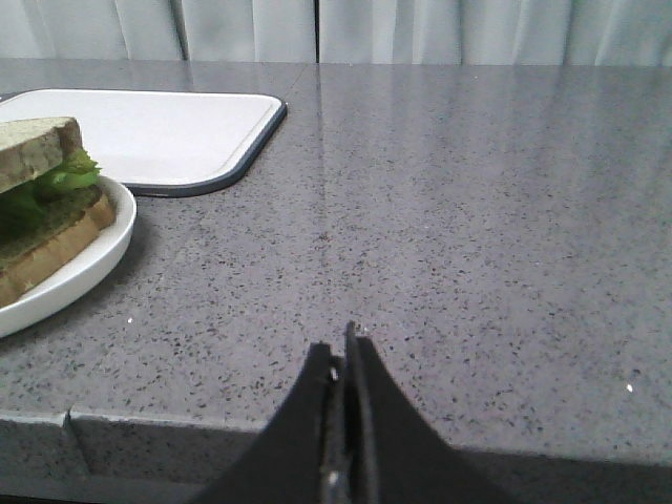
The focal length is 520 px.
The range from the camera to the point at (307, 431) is 7.8 centimeters.
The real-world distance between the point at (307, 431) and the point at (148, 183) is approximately 33.4 centimeters.
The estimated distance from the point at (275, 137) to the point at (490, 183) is 20.2 centimeters.
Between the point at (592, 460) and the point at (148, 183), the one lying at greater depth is the point at (148, 183).
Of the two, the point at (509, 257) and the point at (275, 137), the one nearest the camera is the point at (509, 257).
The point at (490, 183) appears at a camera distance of 38.8 centimeters.
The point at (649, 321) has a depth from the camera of 25.0 centimeters.
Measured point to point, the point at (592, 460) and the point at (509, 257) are 13.3 centimeters apart.
